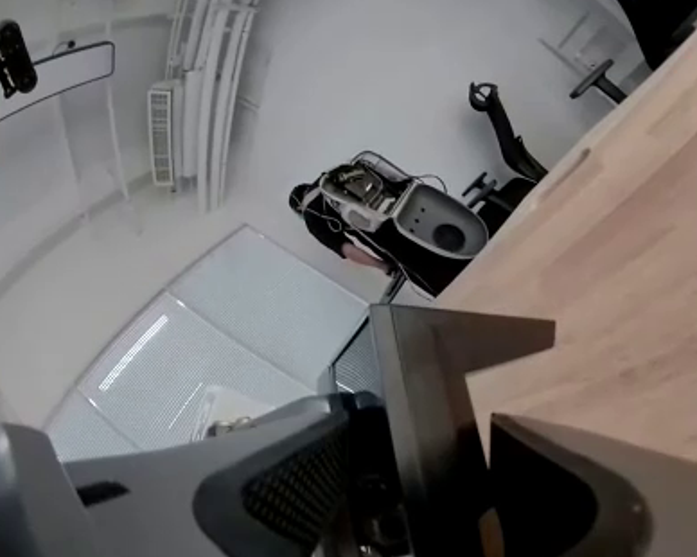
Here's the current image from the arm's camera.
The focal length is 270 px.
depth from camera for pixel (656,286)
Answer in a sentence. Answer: Pixel (656,286) lies at roughly 0.3 feet from the camera.
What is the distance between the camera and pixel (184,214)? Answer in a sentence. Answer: Looking through the camera, pixel (184,214) is about 8.9 feet away.
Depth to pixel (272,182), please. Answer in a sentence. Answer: The range from the camera to pixel (272,182) is 9.0 feet.
